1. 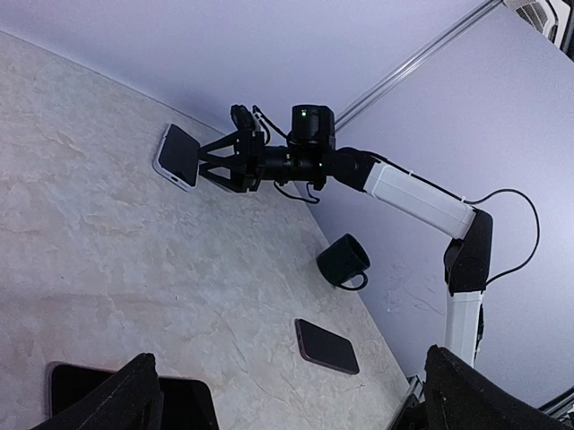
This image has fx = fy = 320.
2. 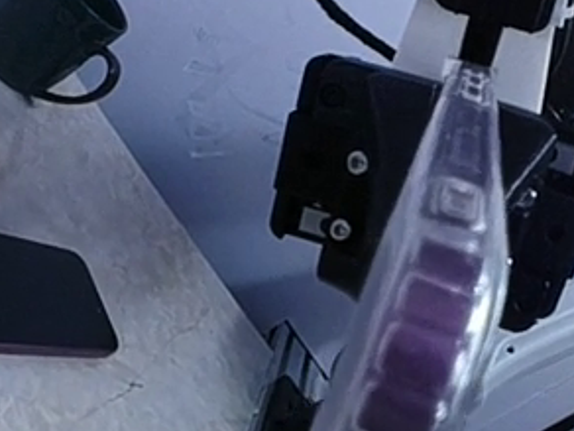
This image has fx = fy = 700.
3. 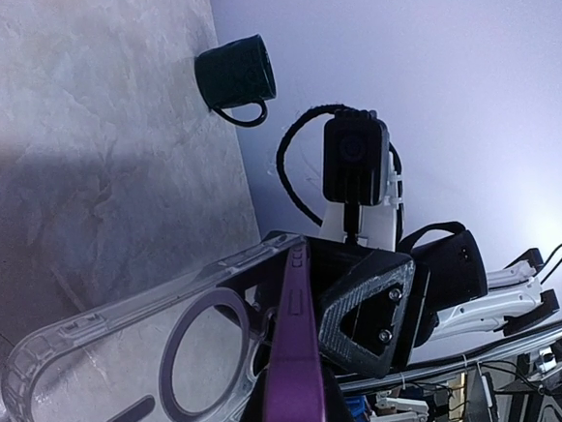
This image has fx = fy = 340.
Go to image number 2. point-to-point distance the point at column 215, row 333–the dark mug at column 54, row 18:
0.275 m
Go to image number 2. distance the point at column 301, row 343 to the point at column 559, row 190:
0.537 m
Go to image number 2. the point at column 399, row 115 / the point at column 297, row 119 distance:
0.039 m
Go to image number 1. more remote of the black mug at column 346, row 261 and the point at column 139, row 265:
the black mug at column 346, row 261
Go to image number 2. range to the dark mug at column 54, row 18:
0.453 m
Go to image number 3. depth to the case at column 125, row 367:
0.162 m
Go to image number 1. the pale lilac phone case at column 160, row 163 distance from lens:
0.425 m
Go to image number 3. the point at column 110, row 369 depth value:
0.150 m
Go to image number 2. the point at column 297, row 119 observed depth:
0.215 m
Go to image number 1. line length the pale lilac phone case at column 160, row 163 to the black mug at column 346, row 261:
0.410 m
